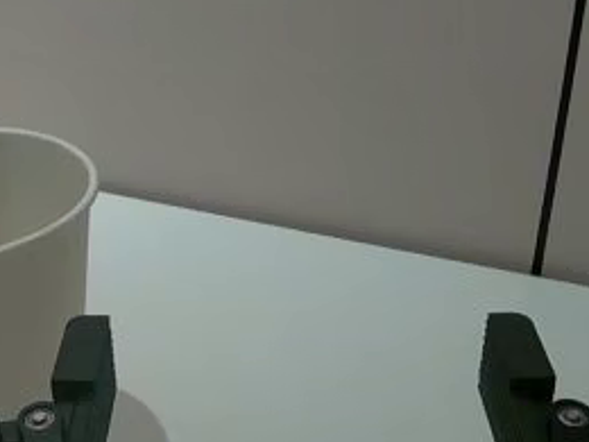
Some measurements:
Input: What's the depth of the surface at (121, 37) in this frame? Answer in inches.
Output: Somewhere near 18.4 inches.
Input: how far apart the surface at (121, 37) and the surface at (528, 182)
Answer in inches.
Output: The distance is about 8.7 inches.
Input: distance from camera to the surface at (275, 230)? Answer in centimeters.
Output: Around 48.2 centimeters.
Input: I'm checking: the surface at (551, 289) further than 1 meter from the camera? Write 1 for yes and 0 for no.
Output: 0
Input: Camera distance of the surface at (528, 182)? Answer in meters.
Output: I'd estimate 0.434 meters.
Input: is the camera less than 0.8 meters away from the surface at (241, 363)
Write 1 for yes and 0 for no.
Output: 1
